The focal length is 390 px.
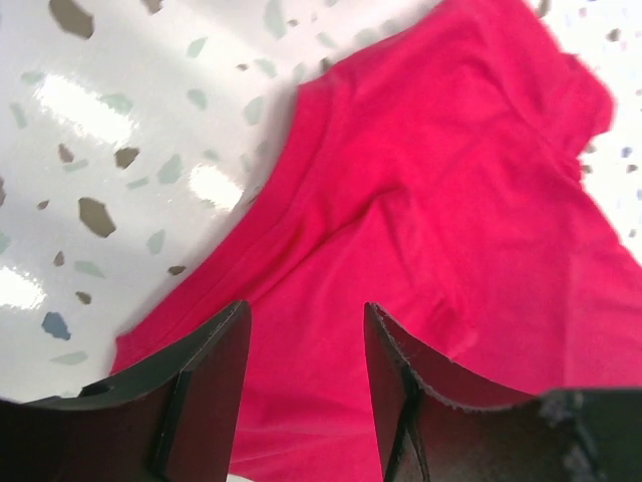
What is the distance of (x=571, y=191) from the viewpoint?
343 millimetres

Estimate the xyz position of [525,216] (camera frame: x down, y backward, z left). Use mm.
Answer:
(-24, -329, -167)

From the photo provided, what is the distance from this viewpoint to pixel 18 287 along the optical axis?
178 millimetres

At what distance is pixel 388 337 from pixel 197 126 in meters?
0.160

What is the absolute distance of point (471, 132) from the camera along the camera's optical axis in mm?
288

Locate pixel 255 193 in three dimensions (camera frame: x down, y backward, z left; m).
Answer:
(-0.029, -0.224, 0.041)

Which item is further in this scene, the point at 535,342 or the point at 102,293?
the point at 535,342

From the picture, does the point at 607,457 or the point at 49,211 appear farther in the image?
the point at 49,211

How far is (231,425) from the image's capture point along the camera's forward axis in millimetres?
115

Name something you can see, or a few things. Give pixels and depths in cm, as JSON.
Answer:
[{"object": "crimson-pink t-shirt", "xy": [451, 201], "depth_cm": 29.2}]

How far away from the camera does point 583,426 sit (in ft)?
0.104

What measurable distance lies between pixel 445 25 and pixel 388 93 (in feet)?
0.208

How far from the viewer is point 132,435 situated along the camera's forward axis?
0.182ft

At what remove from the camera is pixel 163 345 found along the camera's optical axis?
20.3cm

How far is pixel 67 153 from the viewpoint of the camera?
0.182 metres

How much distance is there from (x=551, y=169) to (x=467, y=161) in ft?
0.283

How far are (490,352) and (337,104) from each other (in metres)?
0.244

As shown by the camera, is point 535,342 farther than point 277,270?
Yes
